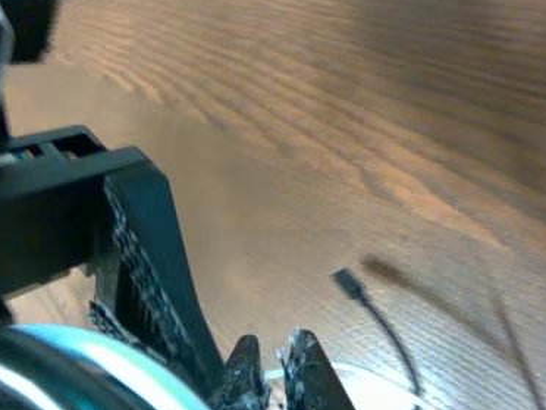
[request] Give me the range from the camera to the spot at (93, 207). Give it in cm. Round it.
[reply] approximately 14 cm
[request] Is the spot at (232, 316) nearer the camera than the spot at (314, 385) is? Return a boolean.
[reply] false
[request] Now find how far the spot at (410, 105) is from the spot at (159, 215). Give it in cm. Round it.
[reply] approximately 22 cm
